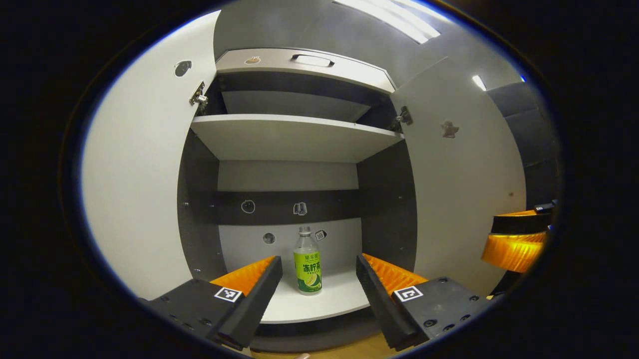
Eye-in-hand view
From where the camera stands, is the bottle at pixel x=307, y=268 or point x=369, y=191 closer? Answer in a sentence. It's the bottle at pixel x=307, y=268.
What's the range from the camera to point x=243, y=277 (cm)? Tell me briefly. About 9.6cm.
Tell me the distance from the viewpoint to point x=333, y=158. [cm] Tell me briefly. Close to 52.7cm.
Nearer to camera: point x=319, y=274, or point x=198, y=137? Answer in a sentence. Pretty sure it's point x=198, y=137.
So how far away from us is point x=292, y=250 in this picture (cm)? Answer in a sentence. The depth is 46.8cm.
